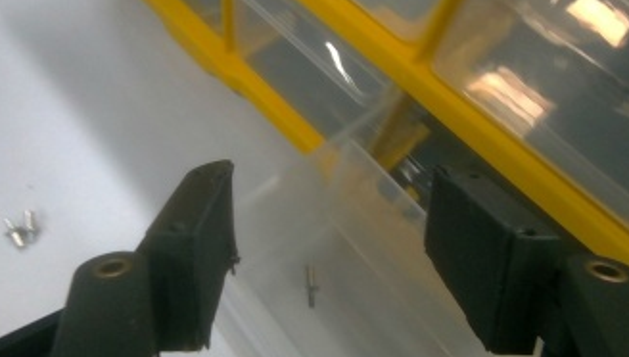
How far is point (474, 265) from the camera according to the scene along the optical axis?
0.08 metres

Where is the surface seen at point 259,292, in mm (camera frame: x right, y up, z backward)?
(-30, -62, -230)

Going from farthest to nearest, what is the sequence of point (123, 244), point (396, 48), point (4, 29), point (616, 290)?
point (4, 29) → point (123, 244) → point (396, 48) → point (616, 290)

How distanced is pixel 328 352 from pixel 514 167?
0.439 feet

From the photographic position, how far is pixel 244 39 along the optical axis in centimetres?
25.4

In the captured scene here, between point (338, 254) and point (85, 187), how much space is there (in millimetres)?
155

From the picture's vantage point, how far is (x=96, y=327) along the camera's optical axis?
0.181 feet

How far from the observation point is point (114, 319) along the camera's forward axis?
0.186ft

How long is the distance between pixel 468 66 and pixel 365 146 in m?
0.06

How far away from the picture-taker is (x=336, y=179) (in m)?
0.20

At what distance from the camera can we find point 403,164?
254 mm

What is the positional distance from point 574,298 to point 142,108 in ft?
0.87

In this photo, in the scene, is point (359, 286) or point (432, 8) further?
point (359, 286)

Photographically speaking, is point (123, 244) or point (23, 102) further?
point (23, 102)

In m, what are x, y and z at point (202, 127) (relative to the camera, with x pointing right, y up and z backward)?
(-0.075, 0.034, -0.272)

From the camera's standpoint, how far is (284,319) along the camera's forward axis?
22.5 centimetres

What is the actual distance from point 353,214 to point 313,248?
3.1 cm

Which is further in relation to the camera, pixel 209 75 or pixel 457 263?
pixel 209 75

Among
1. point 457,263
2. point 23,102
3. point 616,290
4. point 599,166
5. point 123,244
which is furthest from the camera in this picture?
point 23,102

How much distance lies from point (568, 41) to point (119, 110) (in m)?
0.25

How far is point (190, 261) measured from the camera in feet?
0.23

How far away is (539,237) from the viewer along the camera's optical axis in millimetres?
69

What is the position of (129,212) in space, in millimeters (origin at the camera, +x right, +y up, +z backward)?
(-108, -20, -238)
